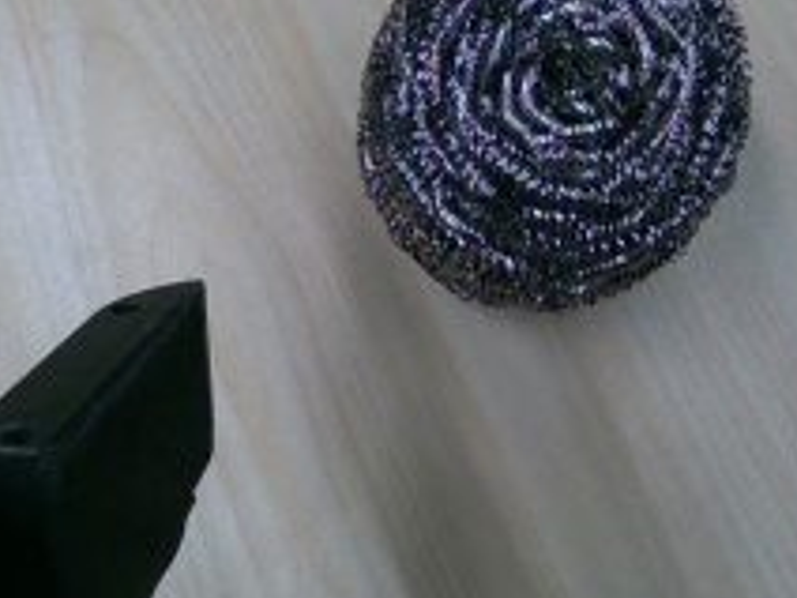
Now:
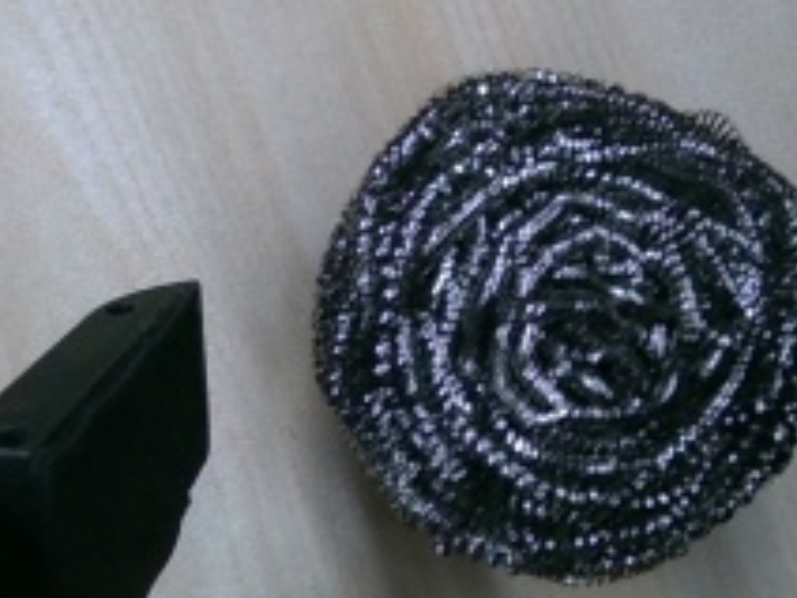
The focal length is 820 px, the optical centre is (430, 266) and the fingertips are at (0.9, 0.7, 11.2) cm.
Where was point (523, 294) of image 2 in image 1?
[521, 50]
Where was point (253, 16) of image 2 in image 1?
out of view
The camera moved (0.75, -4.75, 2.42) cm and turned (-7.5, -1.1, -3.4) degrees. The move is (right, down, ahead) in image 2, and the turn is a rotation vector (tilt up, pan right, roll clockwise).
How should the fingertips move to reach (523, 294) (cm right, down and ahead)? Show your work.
In image 1: (521, 50)
Lens distortion: small
With the camera's turn undone = (521, 50) rotated by (7.5, 1.1, 3.4) degrees = (558, -64)
Parallax in y = -64 - 294 = -358 px
Pixels from centre = -64 - 266 = -330 px
Depth = (focal length · move down - pixels from centre · move ahead) / parallax = (820 · (-4.75) - (-330) · 2.42) / (-358) = (-3895 - (-798.6)) / (-358) = -3096.4 / (-358) = 8.6 cm
Right of the camera = (x - centre x) · depth / focal length = (523 - 430) · 8.6 / 820 = 1.0 cm
Down from the camera = (y - centre y) · depth / focal length = (294 - 266) · 8.6 / 820 = 0.3 cm
Offset = (right, down, depth) - fingertips = (1.0, 0.3, 8.6) - (0.9, 0.7, 11.2) = (0.1, -0.4, -2.6) cm
Between the fingers? maybe
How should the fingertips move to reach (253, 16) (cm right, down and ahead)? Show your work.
In image 1: out of view, so can't triangulate
Depth ≈ 12.7 cm
Right of the camera = (x - centre x) · depth / focal length = (253 - 430) · 12.7 / 820 = -2.7 cm
Down from the camera = (y - centre y) · depth / focal length = (16 - 266) · 12.7 / 820 = -3.9 cm
Offset = (right, down, depth) - fingertips = (-2.7, -3.9, 12.7) - (0.9, 0.7, 11.2) = (-3.6, -4.6, 1.5) cm
Between the fingers? no
